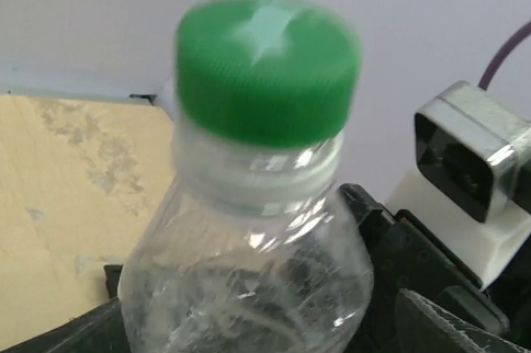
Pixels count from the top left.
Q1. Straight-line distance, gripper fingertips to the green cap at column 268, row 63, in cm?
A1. 9.8

